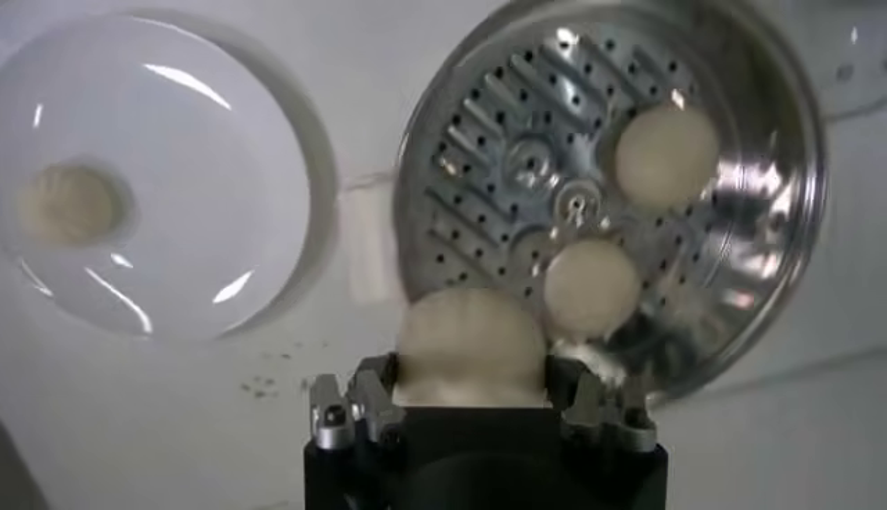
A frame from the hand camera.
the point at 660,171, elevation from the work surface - 18.6cm
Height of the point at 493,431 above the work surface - 39.0cm
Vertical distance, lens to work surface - 50.1cm
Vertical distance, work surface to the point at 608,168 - 15.0cm
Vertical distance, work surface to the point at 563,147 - 14.9cm
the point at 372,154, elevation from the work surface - 0.0cm
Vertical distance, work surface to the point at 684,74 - 14.8cm
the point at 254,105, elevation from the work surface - 2.2cm
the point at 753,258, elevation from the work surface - 18.5cm
